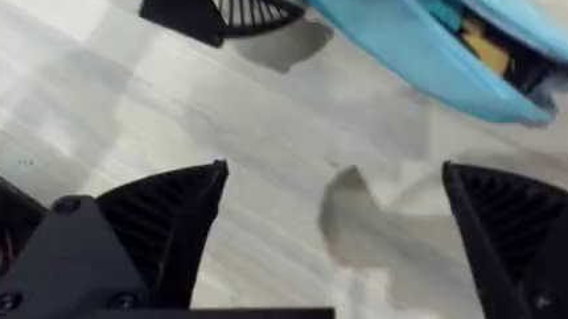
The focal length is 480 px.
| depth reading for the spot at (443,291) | 0.362 m |
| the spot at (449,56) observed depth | 0.287 m |
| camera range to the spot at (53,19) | 0.471 m |
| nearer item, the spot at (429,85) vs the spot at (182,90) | The spot at (429,85) |
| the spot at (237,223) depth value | 0.415 m |
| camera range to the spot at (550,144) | 0.335 m |
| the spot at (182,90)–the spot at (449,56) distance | 0.236 m |
